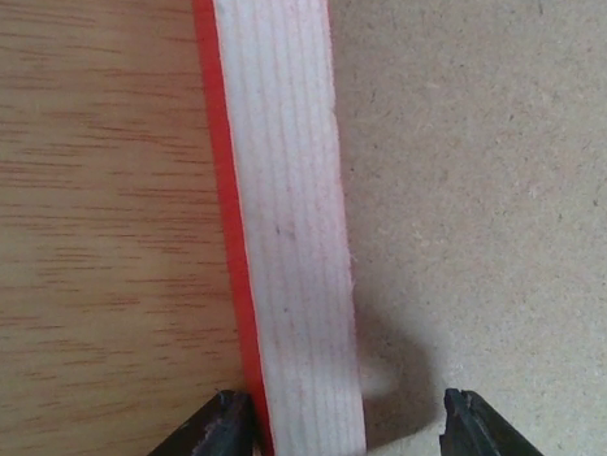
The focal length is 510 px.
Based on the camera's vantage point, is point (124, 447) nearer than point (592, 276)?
Yes

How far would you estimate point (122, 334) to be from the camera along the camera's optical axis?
0.089 meters

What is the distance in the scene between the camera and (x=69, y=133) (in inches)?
3.19

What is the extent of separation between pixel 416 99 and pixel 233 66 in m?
0.041

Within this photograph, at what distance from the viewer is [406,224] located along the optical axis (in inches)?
3.94

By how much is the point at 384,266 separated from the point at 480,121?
0.036 meters

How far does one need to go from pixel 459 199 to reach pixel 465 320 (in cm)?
2.6

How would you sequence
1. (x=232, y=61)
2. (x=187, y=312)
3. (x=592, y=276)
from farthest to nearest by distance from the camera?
(x=592, y=276) > (x=187, y=312) > (x=232, y=61)

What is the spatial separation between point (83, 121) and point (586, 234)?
0.108 meters

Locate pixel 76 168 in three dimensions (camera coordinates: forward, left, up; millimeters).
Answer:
(82, 35, 9)

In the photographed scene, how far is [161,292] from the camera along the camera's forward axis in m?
0.089

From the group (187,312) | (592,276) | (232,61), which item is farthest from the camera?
(592,276)

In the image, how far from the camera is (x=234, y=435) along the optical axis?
0.272ft

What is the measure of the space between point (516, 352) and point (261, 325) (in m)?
0.067

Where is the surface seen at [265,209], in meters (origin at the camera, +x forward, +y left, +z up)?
(0.075, 0.005, 0.003)

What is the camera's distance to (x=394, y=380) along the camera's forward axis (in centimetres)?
10.4

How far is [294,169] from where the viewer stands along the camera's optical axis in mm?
75

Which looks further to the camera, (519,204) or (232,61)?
(519,204)

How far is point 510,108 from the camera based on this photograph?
104 millimetres

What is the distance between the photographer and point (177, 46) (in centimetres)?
8.3

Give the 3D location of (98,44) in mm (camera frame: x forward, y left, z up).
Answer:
(80, 31, 28)

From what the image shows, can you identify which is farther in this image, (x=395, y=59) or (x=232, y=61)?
(x=395, y=59)

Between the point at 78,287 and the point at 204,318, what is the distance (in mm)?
21
